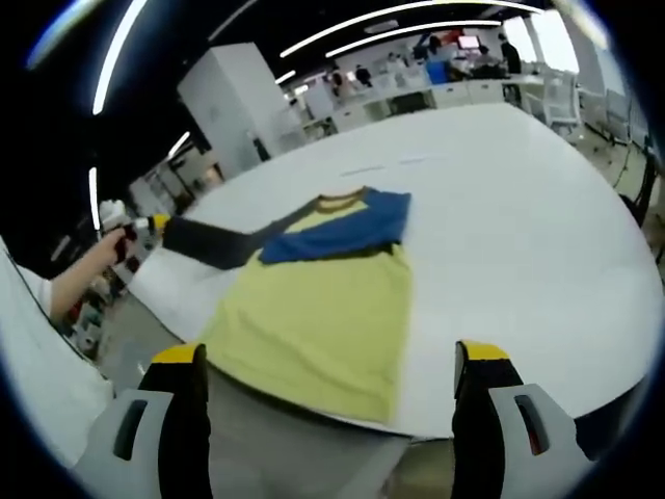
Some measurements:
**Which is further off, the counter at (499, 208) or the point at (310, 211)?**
My answer is the point at (310, 211).

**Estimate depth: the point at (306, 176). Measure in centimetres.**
Somewhere near 77.8 cm.

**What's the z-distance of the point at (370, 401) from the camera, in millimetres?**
I'd estimate 183 mm.

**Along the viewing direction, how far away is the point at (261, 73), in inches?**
It's 98.7 in away.

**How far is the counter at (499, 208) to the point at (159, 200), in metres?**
I get 6.445 m.

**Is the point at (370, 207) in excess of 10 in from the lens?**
Yes

